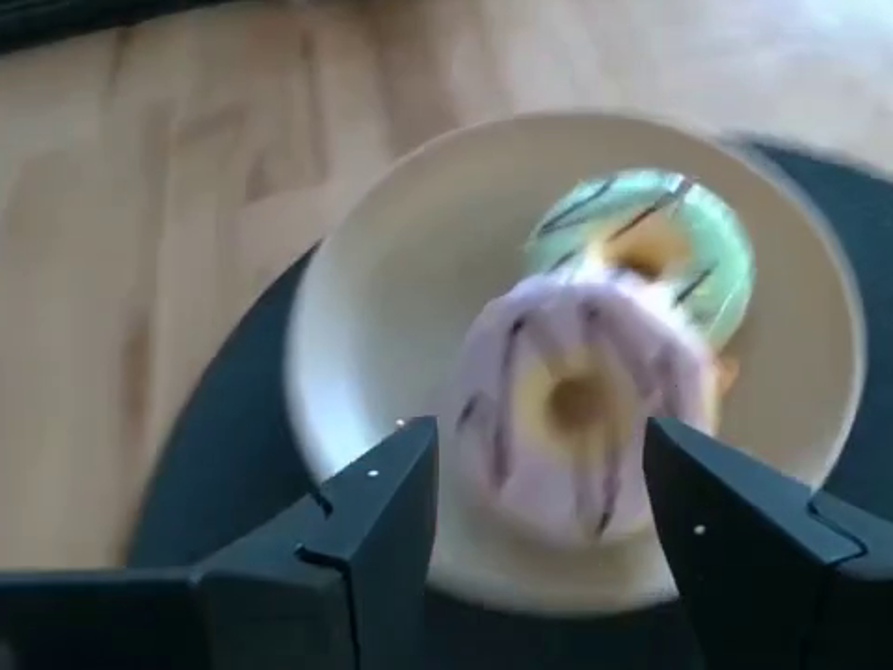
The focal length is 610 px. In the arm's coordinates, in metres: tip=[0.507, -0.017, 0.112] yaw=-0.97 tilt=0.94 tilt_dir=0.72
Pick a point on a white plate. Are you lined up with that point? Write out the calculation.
White plate: pixel (419, 257)
Spot straight below the gripper: (571, 550)
Gap right in the picture ~ -0.057 m
Gap up in the picture ~ 0.124 m
Picture right, in the arm's axes = (cos(yaw), sin(yaw)) = (cos(-0.97), sin(-0.97)) = (0.565, -0.825)
Picture up, in the arm's axes = (-sin(yaw), cos(yaw)) = (0.825, 0.565)
Move = gap right * picture right + gap up * picture up = -0.057 * (0.565, -0.825) + 0.124 * (0.825, 0.565) = (0.070, 0.117) m
Target = tip + move = (0.507, -0.017) + (0.070, 0.117) = (0.577, 0.100) m
Length of the move = sqrt(0.070**2 + 0.117**2) = 0.136 m
Lined up (within 0.02 m)? 0.136 >= 0.02, so no
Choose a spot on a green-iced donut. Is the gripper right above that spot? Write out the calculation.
Green-iced donut: pixel (646, 220)
Spot straight below the gripper: (571, 550)
Gap right in the picture ~ 0.035 m
Gap up in the picture ~ 0.113 m
Picture right, in the arm's axes = (cos(yaw), sin(yaw)) = (cos(-0.97), sin(-0.97)) = (0.565, -0.825)
Picture up, in the arm's axes = (-sin(yaw), cos(yaw)) = (0.825, 0.565)
Move = gap right * picture right + gap up * picture up = 0.035 * (0.565, -0.825) + 0.113 * (0.825, 0.565) = (0.113, 0.035) m
Target = tip + move = (0.507, -0.017) + (0.113, 0.035) = (0.620, 0.018) m
Length of the move = sqrt(0.113**2 + 0.035**2) = 0.118 m
Lined up (within 0.02 m)? 0.118 >= 0.02, so no
